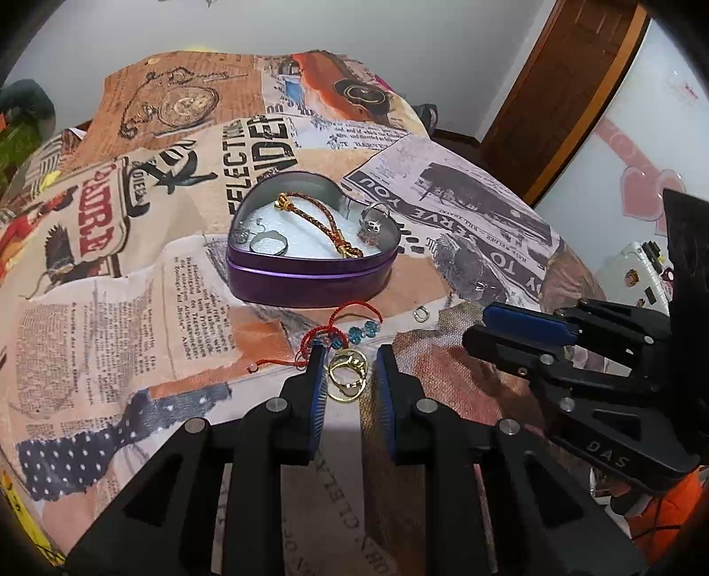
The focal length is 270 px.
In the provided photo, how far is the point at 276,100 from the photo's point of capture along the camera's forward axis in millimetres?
413

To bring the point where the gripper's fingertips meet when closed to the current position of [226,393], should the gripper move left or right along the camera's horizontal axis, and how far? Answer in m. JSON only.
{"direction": "left", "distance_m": 0.059}

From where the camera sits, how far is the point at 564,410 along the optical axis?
6.9 centimetres

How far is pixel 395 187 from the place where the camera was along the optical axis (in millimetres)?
256

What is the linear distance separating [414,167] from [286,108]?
0.962ft

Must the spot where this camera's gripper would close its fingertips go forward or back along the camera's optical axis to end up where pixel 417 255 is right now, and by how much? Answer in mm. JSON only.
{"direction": "forward", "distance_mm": 65}

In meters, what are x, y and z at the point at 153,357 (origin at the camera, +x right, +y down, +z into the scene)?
(-0.100, 0.035, 0.104)

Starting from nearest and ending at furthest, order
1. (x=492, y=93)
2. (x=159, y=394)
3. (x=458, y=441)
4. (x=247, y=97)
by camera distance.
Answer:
(x=458, y=441)
(x=159, y=394)
(x=247, y=97)
(x=492, y=93)

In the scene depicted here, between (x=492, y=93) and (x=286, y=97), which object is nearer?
(x=286, y=97)

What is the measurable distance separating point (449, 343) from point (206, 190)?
210 mm

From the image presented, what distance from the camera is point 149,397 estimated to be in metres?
0.092

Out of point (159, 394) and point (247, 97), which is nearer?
point (159, 394)

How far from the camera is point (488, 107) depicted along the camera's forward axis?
162.7 centimetres

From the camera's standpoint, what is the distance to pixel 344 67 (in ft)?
1.901

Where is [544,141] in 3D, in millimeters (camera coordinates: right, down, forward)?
(1267, -970, 1312)

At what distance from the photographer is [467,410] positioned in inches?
4.48

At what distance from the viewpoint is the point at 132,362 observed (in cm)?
10.2

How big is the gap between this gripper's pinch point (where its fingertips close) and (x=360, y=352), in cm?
0.6

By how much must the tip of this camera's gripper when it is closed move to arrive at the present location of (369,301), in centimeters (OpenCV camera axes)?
(0.8, -2.6, 3.5)

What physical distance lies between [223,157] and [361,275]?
7.23 inches

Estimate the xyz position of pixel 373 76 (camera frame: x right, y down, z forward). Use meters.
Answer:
(0.053, -0.613, 0.625)

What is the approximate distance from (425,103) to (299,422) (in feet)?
6.543

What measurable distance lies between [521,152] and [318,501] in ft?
7.014

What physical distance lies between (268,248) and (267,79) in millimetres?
544

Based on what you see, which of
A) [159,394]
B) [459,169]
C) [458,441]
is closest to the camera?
[458,441]

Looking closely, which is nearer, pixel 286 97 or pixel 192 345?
pixel 192 345

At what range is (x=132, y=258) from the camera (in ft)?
0.487
